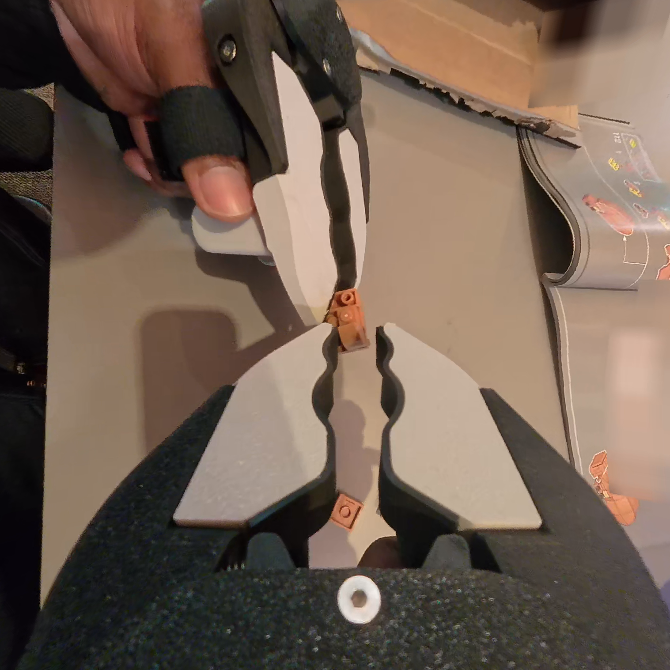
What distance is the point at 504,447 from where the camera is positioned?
0.075 m

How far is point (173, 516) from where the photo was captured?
2.52 inches

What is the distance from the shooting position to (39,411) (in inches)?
7.46

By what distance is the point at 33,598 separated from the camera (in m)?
0.177

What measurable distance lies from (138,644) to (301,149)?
0.453 feet

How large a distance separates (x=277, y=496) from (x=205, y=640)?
0.080 feet

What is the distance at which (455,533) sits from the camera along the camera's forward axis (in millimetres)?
60

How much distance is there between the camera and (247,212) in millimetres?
139

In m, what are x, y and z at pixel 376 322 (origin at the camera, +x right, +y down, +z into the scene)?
(0.029, -0.007, 0.227)

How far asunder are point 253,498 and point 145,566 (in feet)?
0.061

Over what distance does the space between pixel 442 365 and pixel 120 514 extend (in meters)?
0.082

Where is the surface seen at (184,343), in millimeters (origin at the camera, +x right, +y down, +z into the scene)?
(-81, 5, 204)

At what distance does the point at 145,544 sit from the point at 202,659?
23 millimetres

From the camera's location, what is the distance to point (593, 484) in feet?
0.733

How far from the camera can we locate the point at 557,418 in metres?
0.234

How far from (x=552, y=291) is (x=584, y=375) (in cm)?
6.5

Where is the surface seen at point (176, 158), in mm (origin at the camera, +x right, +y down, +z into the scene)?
(-54, -61, 133)

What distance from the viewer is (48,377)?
0.188m
